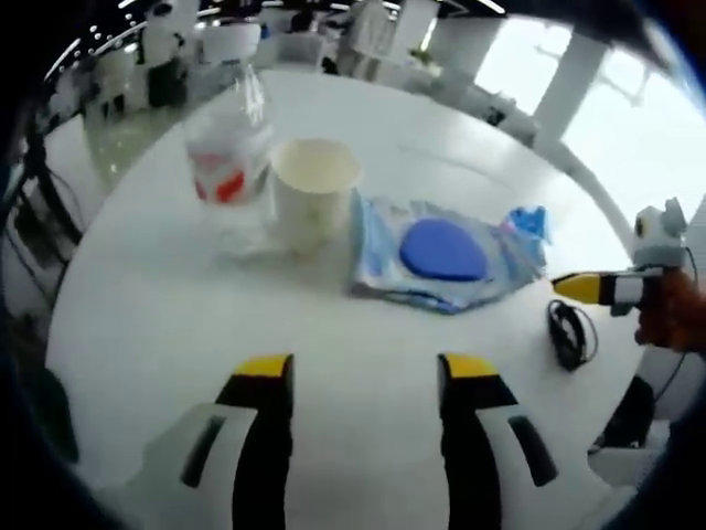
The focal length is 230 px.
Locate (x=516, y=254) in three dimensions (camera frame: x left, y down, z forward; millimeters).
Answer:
(-197, -7, 253)

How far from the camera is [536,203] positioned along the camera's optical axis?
45.2cm

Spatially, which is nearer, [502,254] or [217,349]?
[217,349]

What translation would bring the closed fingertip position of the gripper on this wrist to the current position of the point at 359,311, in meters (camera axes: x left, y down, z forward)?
(0.000, -0.009, 0.059)

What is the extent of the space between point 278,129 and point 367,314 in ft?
1.074

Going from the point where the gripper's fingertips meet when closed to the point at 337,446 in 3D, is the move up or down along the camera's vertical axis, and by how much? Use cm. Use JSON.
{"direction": "down", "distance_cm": 7.3}

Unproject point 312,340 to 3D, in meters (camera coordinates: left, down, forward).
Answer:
(0.036, 0.058, 0.160)

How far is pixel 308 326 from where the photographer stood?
16.6 centimetres

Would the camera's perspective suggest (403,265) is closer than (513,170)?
Yes

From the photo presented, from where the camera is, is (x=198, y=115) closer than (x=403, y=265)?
Yes

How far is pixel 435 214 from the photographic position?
0.853ft

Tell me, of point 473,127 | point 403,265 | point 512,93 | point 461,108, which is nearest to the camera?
point 403,265

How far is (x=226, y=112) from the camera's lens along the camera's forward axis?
3.57 inches

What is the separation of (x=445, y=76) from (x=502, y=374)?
2.719 meters

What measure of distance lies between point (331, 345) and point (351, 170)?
127 mm

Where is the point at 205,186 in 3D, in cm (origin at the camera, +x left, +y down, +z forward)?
(9.7, -4.6, 11.6)

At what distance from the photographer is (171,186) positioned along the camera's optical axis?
0.673ft

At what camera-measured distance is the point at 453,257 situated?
0.750 ft

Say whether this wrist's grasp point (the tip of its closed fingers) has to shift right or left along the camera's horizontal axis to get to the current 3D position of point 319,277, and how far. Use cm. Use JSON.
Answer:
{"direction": "left", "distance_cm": 3.3}

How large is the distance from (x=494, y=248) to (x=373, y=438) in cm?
24.6

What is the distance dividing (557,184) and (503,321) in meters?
0.957

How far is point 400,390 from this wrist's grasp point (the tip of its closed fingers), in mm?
62

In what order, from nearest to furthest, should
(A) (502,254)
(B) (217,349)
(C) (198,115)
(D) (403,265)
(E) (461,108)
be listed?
1. (C) (198,115)
2. (B) (217,349)
3. (D) (403,265)
4. (A) (502,254)
5. (E) (461,108)

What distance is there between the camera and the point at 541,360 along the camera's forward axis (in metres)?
0.195

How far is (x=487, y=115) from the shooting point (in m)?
1.787

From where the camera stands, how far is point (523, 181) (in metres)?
0.518

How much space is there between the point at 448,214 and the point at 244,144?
9.19 inches
